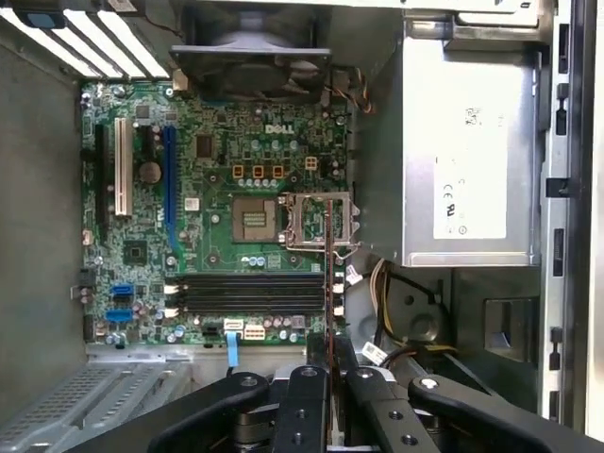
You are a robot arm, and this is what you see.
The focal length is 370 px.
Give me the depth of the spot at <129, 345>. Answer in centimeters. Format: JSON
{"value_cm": 35.9}
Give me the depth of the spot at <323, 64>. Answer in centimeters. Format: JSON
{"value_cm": 22.1}
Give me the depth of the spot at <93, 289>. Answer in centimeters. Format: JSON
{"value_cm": 34.5}
